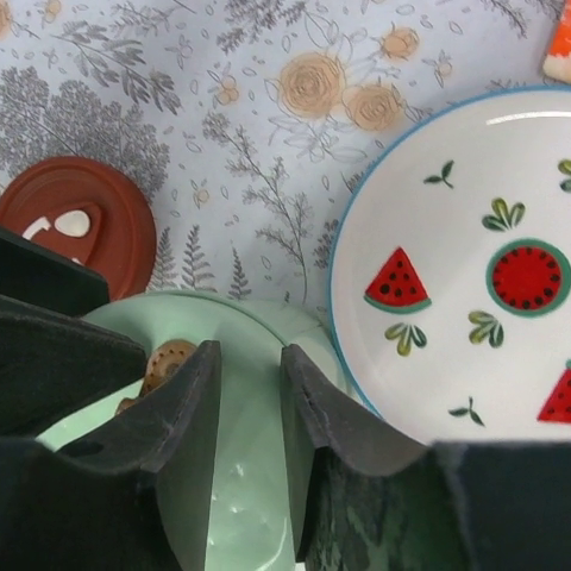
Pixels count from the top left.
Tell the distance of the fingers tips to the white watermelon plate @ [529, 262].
193 mm
